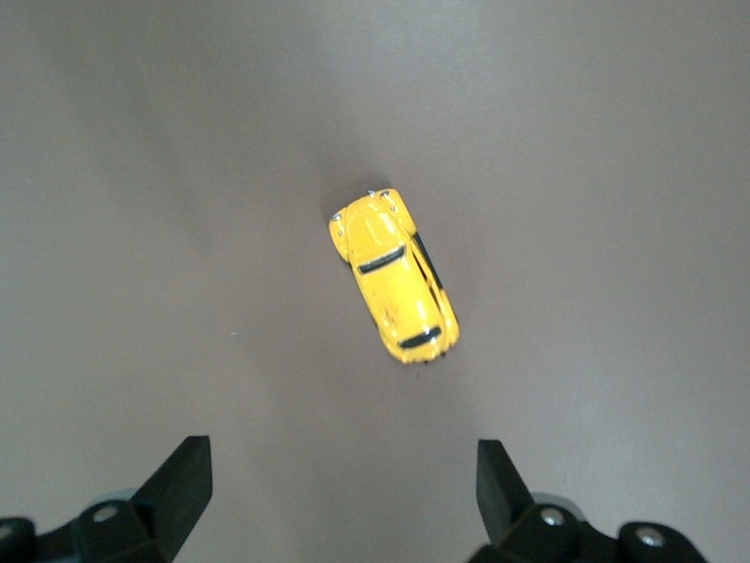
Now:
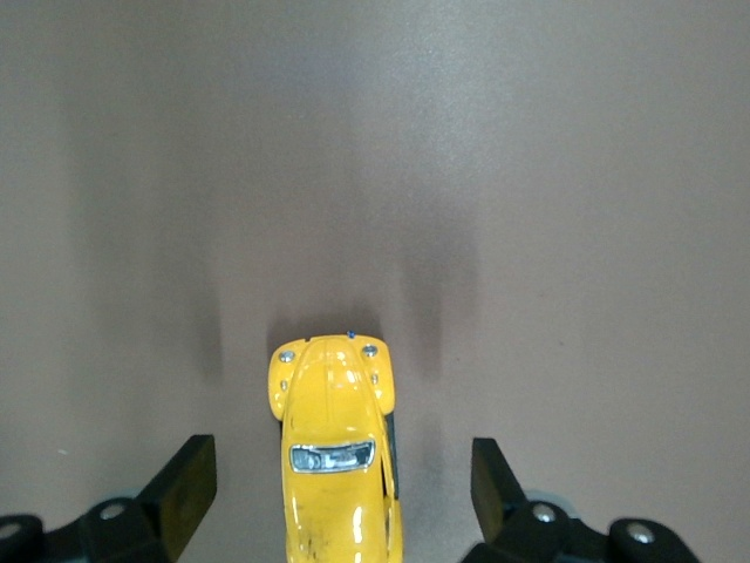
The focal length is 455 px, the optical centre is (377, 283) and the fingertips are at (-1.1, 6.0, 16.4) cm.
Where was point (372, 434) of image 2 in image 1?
[403, 241]
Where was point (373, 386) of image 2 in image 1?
[395, 216]
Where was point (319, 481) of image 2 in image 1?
[379, 274]
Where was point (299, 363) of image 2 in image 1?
[345, 218]
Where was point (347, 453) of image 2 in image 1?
[390, 255]
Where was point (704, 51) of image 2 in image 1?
out of view
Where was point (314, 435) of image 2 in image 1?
[368, 254]
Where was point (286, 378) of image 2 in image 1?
[341, 229]
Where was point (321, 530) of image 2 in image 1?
[391, 302]
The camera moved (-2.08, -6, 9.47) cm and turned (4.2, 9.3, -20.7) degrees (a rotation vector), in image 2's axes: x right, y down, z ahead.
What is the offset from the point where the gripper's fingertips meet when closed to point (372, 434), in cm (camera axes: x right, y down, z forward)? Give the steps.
Match in image 1: (403, 241)
Lens distortion: small
Without the rotation = (403, 241) rotated by (-4.2, -9.3, 20.7) degrees = (338, 272)
Disparity in y = 272 - 434 = -162 px
Pixels from centre = 272 - 283 = -11 px
Depth = (focal length × move down - pixels from centre × move ahead) / disparity = (455 × (-6) - (-11) × 9.47) / (-162) = (-2730 - (-104.17)) / (-162) = -2625.83 / (-162) = 16.2 cm
Right of the camera = (x - centre x) × depth / focal length = (372 - 377) × 16.2 / 455 = -0.2 cm
Down from the camera = (y - centre y) × depth / focal length = (434 - 283) × 16.2 / 455 = 5.4 cm
Offset = (right, down, depth) - fingertips = (-0.2, 5.4, 16.2) - (-1.1, 6.0, 16.4) = (0.9, -0.6, -0.2) cm
Between the fingers? yes
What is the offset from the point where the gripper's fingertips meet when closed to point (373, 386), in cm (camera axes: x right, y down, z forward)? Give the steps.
Match in image 1: (395, 216)
Lens distortion: small
Without the rotation = (395, 216) rotated by (-4.2, -9.3, 20.7) degrees = (339, 246)
Disparity in y = 246 - 386 = -140 px
Pixels from centre = 246 - 283 = -37 px
Depth = (focal length × move down - pixels from centre × move ahead) / disparity = (455 × (-6) - (-37) × 9.47) / (-140) = (-2730 - (-350.39)) / (-140) = -2379.61 / (-140) = 17.0 cm
Right of the camera = (x - centre x) × depth / focal length = (373 - 377) × 17.0 / 455 = -0.1 cm
Down from the camera = (y - centre y) × depth / focal length = (386 - 283) × 17.0 / 455 = 3.8 cm
Offset = (right, down, depth) - fingertips = (-0.1, 3.8, 17.0) - (-1.1, 6.0, 16.4) = (1.0, -2.2, 0.6) cm
Between the fingers? no
